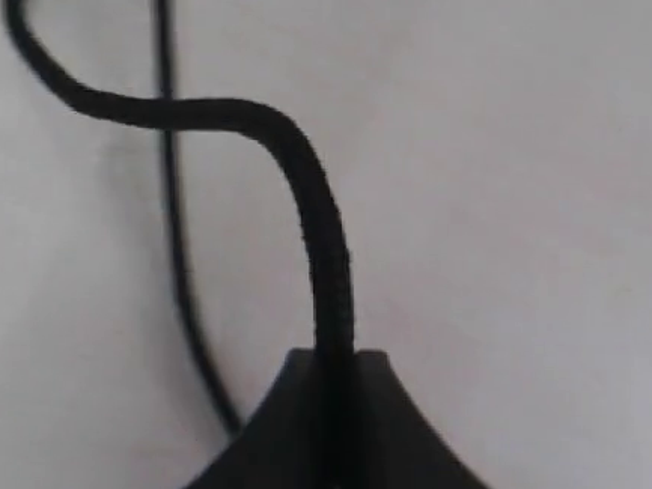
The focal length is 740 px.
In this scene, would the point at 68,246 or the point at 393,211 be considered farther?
the point at 393,211

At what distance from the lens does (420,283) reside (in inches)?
12.81

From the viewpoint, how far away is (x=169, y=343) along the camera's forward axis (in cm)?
28.8

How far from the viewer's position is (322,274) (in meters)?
0.118

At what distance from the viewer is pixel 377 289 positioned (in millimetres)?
318

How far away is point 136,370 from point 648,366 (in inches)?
9.50

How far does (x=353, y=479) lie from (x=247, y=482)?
21mm

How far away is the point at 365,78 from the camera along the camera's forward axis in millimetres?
321

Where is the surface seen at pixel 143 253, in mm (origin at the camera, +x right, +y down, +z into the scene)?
(-70, 3, 287)

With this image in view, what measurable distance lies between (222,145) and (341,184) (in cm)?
5.3

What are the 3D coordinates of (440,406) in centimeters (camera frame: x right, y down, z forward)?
(5.0, 7.0, 32.6)

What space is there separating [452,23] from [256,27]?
0.092 metres

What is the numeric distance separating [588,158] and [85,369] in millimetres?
246

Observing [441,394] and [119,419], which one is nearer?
[119,419]

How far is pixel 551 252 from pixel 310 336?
0.406 ft

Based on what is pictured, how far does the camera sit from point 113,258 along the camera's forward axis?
0.283m

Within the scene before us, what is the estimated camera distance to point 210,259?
29.5cm

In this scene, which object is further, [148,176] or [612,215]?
[612,215]

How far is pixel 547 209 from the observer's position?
34.9 centimetres

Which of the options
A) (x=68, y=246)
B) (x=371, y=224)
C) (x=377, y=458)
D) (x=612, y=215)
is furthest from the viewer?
(x=612, y=215)

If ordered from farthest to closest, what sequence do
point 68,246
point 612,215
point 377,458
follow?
point 612,215
point 68,246
point 377,458

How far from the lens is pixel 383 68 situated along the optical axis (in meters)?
0.324

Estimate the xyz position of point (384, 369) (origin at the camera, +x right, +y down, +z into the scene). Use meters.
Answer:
(0.009, 0.018, 0.110)
